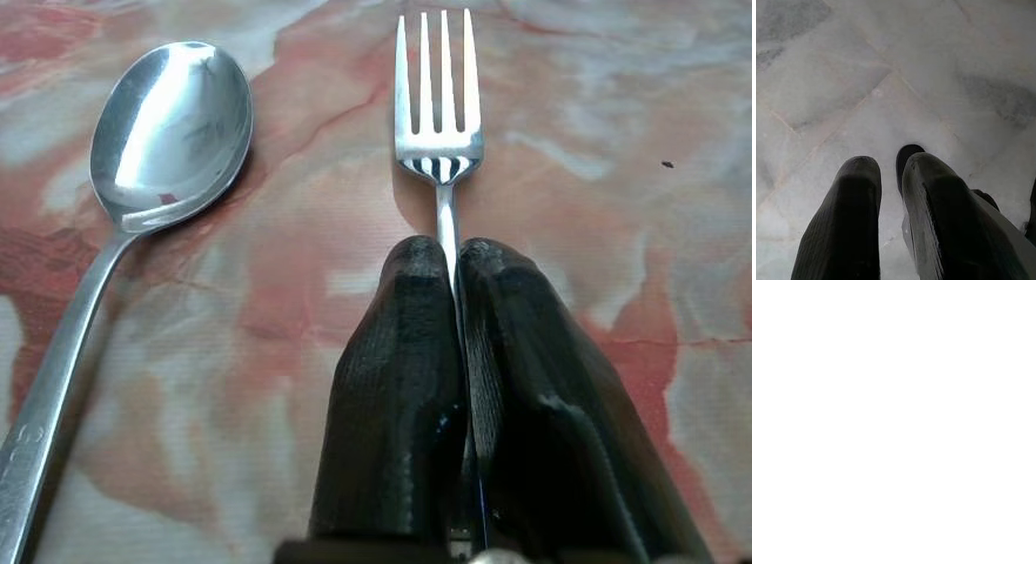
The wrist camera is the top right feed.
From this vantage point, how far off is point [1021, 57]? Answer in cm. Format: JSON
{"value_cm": 66.8}
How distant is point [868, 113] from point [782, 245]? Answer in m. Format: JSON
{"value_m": 0.354}
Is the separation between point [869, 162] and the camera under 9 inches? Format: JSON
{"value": true}
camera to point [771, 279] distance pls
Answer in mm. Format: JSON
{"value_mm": 663}
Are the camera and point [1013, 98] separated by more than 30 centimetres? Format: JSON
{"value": true}
